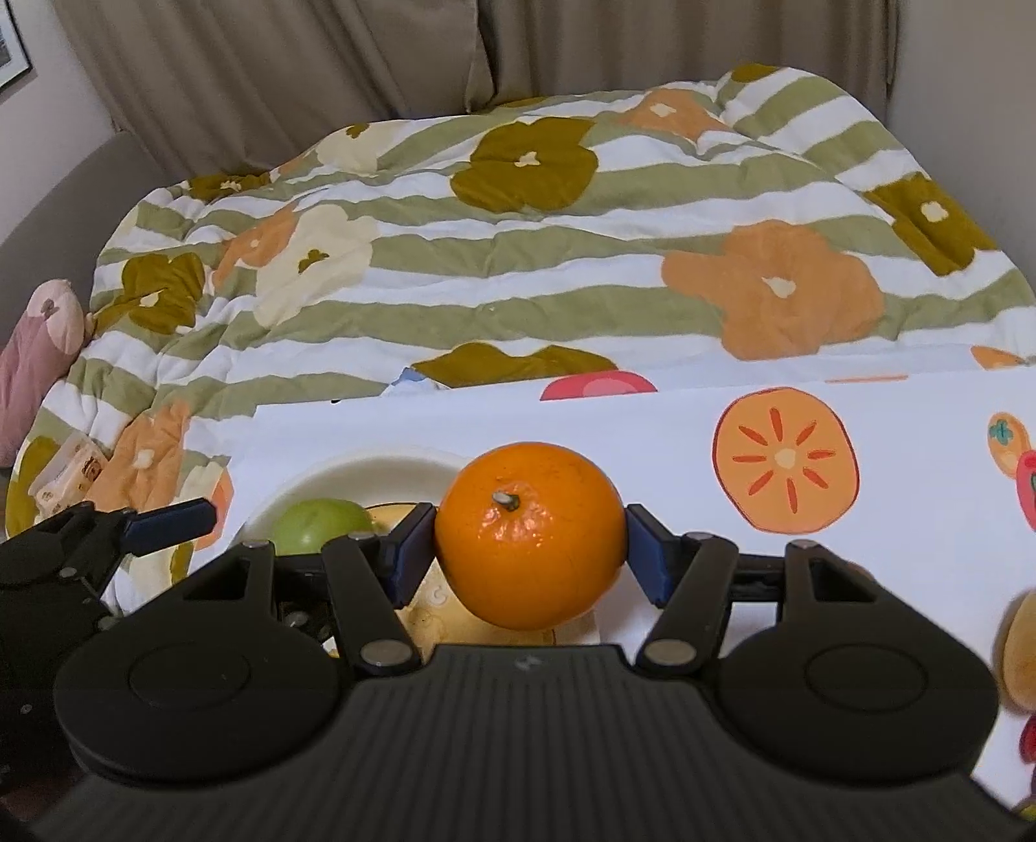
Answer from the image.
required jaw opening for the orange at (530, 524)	50mm.
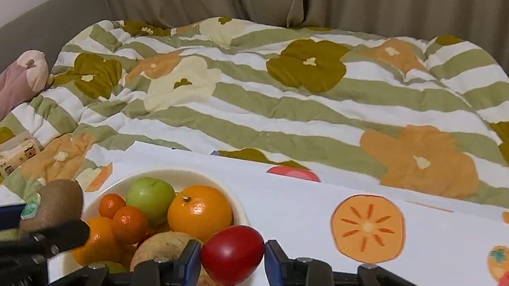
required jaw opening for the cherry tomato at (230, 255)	31mm.
